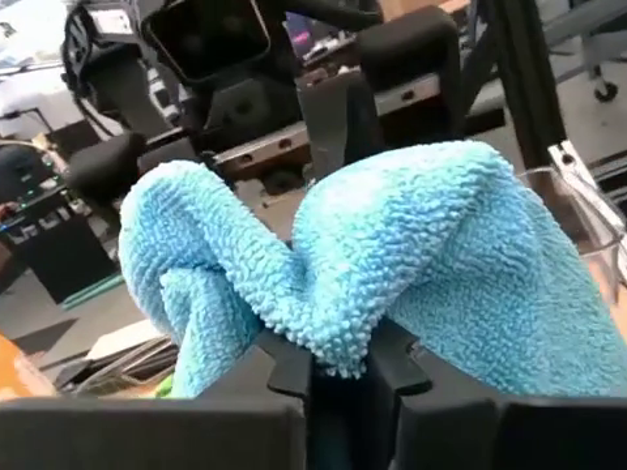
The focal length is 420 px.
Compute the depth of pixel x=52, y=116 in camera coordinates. 510.5 centimeters
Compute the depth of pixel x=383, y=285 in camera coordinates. 8.5 centimeters
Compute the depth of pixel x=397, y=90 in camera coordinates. 17.8 centimeters
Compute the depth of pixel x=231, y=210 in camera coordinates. 9.7 centimeters
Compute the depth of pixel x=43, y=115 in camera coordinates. 507.7 centimeters
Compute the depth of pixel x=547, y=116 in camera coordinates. 42.3 centimeters
